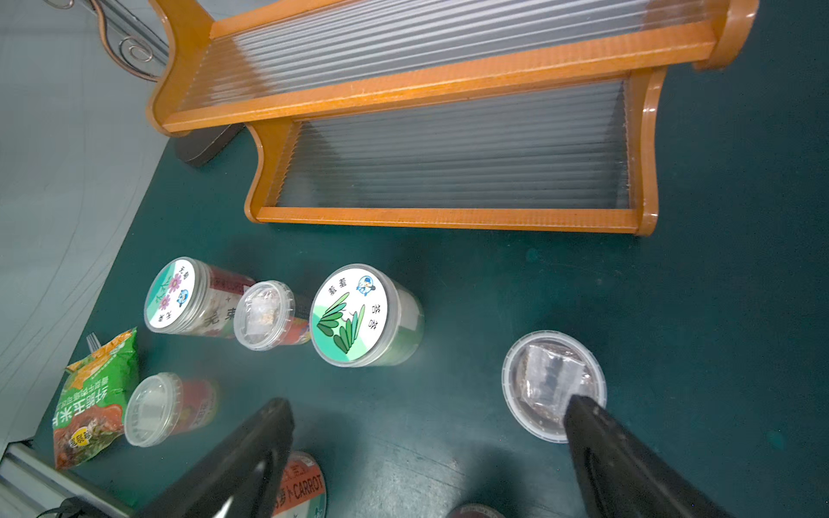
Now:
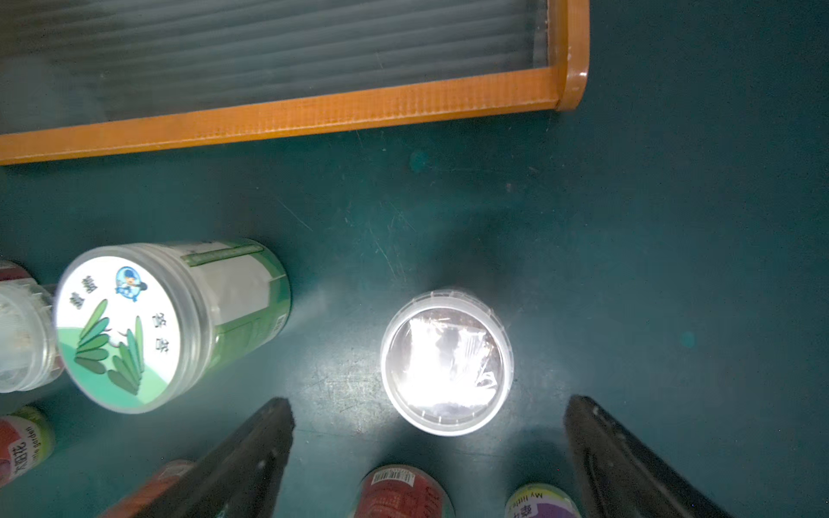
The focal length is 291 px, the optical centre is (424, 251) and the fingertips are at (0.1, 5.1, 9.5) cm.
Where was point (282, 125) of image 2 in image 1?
[451, 221]
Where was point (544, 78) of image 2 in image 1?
[627, 215]
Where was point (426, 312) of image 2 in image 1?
[540, 341]
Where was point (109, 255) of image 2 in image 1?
[359, 268]
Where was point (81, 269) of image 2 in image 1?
[341, 274]
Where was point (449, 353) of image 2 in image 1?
[555, 376]
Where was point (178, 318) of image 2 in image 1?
[387, 310]
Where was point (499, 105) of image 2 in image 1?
[595, 226]
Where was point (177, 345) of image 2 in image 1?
[382, 325]
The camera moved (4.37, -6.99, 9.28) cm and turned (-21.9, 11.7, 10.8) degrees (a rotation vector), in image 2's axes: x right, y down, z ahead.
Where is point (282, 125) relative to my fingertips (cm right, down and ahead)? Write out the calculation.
Same point in image 1: (451, 221)
Lens distortion: small
With the camera's turn undone = (451, 221) rotated by (21.9, -11.7, -10.8) degrees = (372, 98)
Disparity in x = 372 - 282 = 90 px
Pixels from centre = 372 - 424 = -52 px
Depth = (focal length * move right - pixels from centre * move ahead) / disparity = (291 * 4.37 - (-52) * 9.28) / 90 = (1271.67 - (-482.56)) / 90 = 1754.23 / 90 = 19.5 cm
Right of the camera: about -9.5 cm
Down from the camera: about -7.9 cm
Offset = (right, down, depth) - fingertips = (-9.5, -7.9, 19.5) - (0.1, 5.1, 9.5) = (-9.6, -13.0, 10.0) cm
Between the fingers? no
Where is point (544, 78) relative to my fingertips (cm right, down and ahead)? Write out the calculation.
Same point in image 1: (627, 215)
Lens distortion: small, but non-square pixels can throw off triangulation
Depth by eye: about 17.4 cm
Right of the camera: about 7.2 cm
Down from the camera: about -9.7 cm
Offset = (right, down, depth) - fingertips = (7.2, -9.7, 17.4) - (0.1, 5.1, 9.5) = (7.1, -14.8, 7.9) cm
Between the fingers? no
